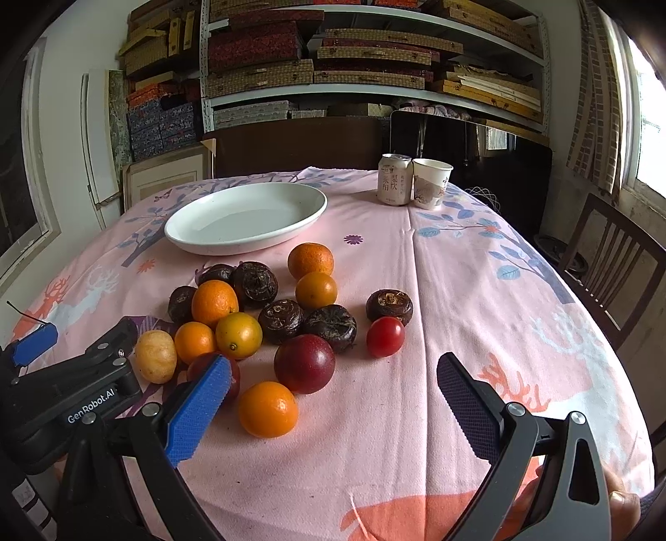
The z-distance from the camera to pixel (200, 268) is 11 in.
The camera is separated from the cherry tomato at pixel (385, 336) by 7 in.
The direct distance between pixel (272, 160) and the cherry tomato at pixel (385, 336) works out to 47 in.
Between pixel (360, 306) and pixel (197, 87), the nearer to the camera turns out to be pixel (360, 306).
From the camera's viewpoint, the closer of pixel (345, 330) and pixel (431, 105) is pixel (345, 330).
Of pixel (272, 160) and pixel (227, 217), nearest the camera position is pixel (227, 217).
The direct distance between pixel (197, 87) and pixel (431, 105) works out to 51 in.
